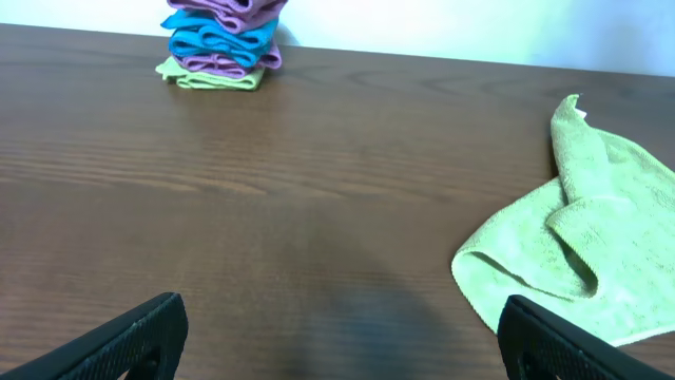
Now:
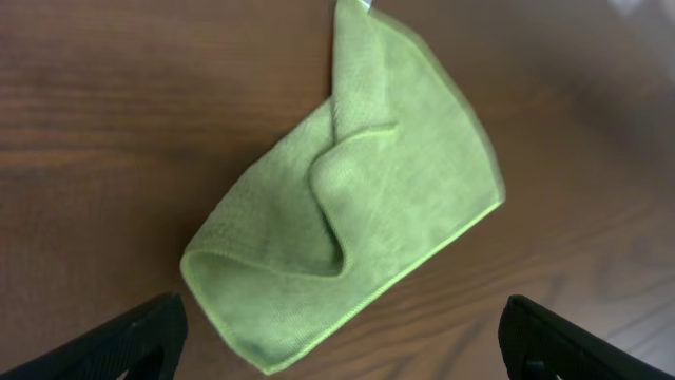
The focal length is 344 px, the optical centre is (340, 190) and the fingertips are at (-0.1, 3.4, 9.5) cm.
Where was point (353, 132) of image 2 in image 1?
[587, 196]
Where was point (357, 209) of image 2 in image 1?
[603, 248]
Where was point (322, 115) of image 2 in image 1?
[552, 185]
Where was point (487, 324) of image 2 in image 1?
out of view
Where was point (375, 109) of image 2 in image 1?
[604, 184]
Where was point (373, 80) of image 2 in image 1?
[599, 163]
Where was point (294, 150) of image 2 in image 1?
[532, 204]
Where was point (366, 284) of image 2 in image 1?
[619, 324]
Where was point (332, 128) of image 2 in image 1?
[563, 195]
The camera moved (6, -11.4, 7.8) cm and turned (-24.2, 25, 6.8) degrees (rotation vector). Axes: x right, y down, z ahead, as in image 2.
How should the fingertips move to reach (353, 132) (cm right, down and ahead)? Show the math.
Same point in image 1: (587, 196)
Lens distortion: small
Without the rotation = (587, 196) rotated by (24.2, -25, -6.8) degrees = (407, 35)
Disparity in y = 35 - 132 = -97 px
Pixels from centre = 35 - 190 = -155 px
Depth = (focal length * move down - pixels from centre * move ahead) / disparity = (344 * (-11.4) - (-155) * 7.8) / (-97) = (-3921.6 - (-1209)) / (-97) = -2712.6 / (-97) = 28.0 cm
Right of the camera = (x - centre x) * depth / focal length = (353 - 340) * 28.0 / 344 = 1.1 cm
Down from the camera = (y - centre y) * depth / focal length = (132 - 190) * 28.0 / 344 = -4.7 cm
From the fingertips = (right, down, depth) - fingertips = (1.1, -4.7, 28.0) - (-0.1, 3.4, 9.5) = (1.2, -8.1, 18.5) cm
Between the fingers? no
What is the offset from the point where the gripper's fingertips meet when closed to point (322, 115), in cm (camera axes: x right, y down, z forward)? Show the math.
Same point in image 1: (552, 185)
Lens distortion: small
Without the rotation = (552, 185) rotated by (24.2, -25, -6.8) degrees = (380, 24)
Disparity in y = 24 - 115 = -91 px
Pixels from centre = 24 - 190 = -166 px
Depth = (focal length * move down - pixels from centre * move ahead) / disparity = (344 * (-11.4) - (-166) * 7.8) / (-91) = (-3921.6 - (-1294.8)) / (-91) = -2626.8 / (-91) = 28.9 cm
Right of the camera = (x - centre x) * depth / focal length = (322 - 340) * 28.9 / 344 = -1.5 cm
Down from the camera = (y - centre y) * depth / focal length = (115 - 190) * 28.9 / 344 = -6.3 cm
From the fingertips = (right, down, depth) - fingertips = (-1.5, -6.3, 28.9) - (-0.1, 3.4, 9.5) = (-1.4, -9.7, 19.4) cm
Between the fingers? no
